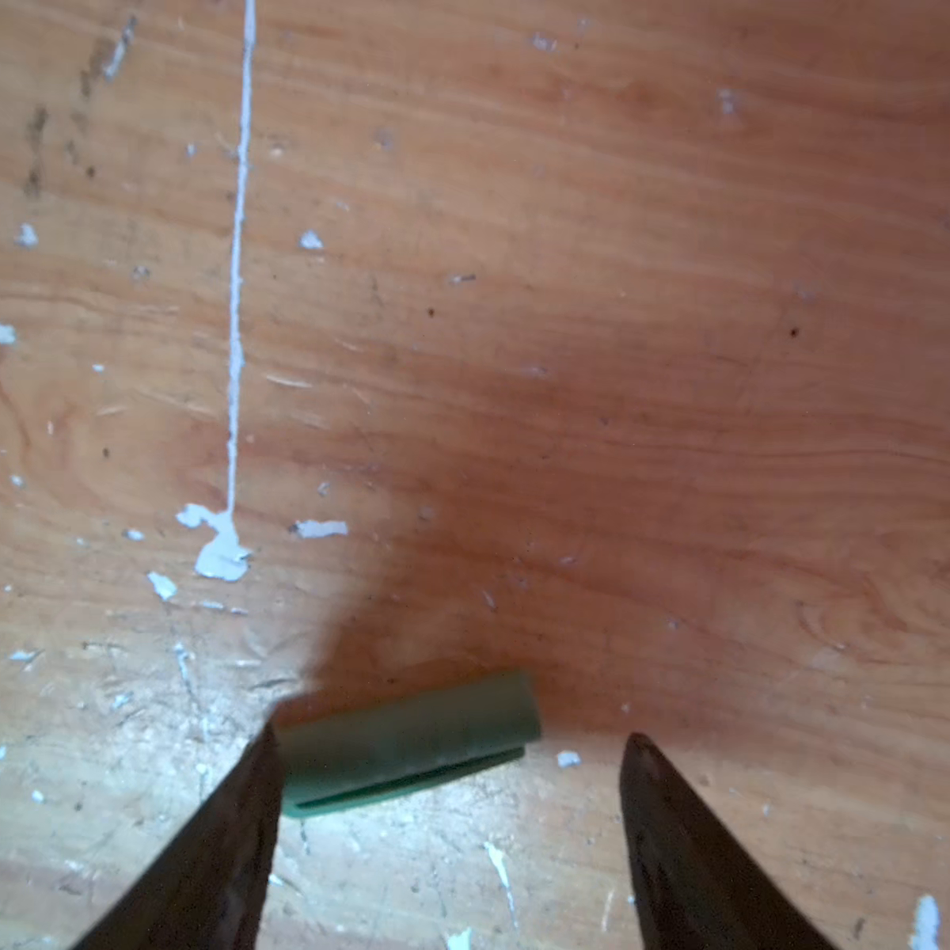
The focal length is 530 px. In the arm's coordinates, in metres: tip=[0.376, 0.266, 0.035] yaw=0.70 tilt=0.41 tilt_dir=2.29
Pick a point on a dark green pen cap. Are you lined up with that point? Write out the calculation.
Dark green pen cap: pixel (408, 746)
Going straight down, the gripper lands at: (447, 737)
Error right in the picture ≈ -0.007 m
Error up in the picture ≈ -0.001 m
Picture right, in the arm's axes = (cos(yaw), sin(yaw)) = (cos(0.70), sin(0.70)) = (0.765, 0.644)
Picture up, in the arm's axes = (-sin(yaw), cos(yaw)) = (-0.644, 0.765)
Move = error right × picture right + error up × picture up = -0.007 × (0.765, 0.644) + (-0.001) × (-0.644, 0.765) = (-0.005, -0.005) m
New position = tip + move = (0.376, 0.266) + (-0.005, -0.005) = (0.371, 0.261) m
Length of the move = √((-0.005)² + (-0.005)²) = 0.007 m
Lined up (within 0.02 m)? 0.007 < 0.02, so yes
